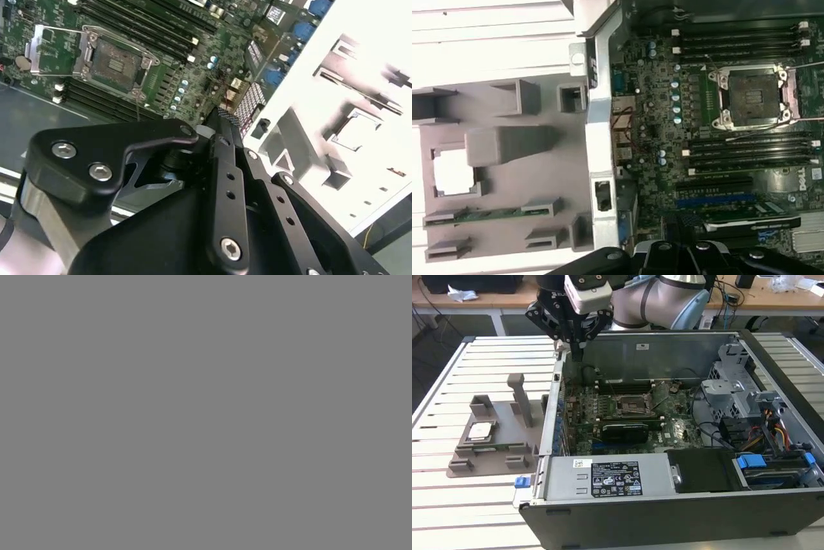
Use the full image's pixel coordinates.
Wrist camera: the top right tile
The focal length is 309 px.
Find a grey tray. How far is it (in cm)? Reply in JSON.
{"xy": [498, 143], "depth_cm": 22.8}
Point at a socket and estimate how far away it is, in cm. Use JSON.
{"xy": [750, 98], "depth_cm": 36.0}
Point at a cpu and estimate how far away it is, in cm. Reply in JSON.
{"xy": [450, 170], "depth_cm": 34.7}
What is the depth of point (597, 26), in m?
0.22
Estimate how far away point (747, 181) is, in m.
0.36
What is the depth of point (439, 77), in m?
0.37
